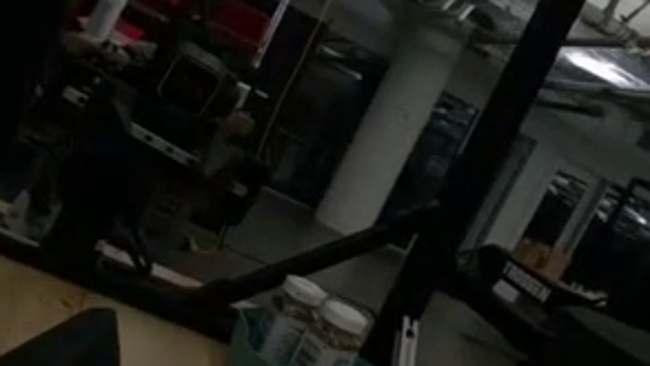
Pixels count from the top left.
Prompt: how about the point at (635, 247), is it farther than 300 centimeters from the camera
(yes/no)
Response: yes

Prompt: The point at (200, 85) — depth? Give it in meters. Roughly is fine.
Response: 0.62 meters

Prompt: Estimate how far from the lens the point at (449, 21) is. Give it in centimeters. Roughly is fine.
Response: 505 centimeters

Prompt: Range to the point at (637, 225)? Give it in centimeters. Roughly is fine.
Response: 478 centimeters

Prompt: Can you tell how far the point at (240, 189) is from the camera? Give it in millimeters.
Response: 615 millimeters

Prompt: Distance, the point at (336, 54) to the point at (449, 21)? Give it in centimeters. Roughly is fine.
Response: 81 centimeters

